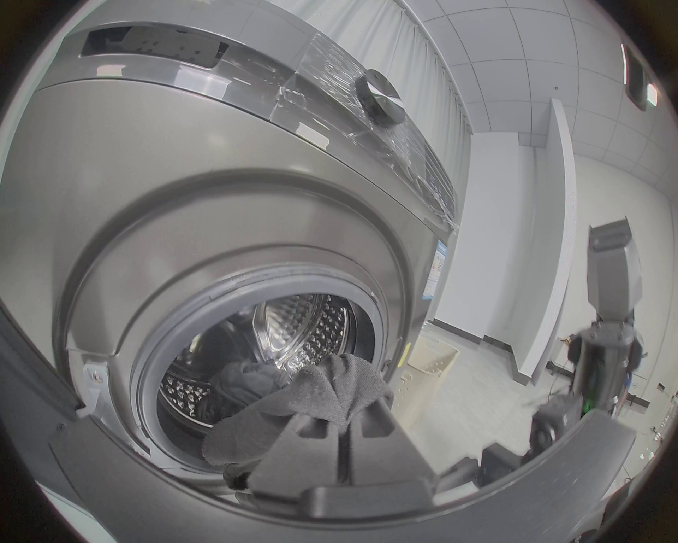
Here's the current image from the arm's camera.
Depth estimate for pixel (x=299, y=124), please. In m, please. 0.102
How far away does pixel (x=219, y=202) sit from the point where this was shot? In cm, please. 9.8
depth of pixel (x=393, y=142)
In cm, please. 15.4
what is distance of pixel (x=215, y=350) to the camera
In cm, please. 38.2
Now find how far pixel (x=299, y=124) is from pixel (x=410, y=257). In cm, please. 20.7
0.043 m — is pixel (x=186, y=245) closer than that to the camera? nope
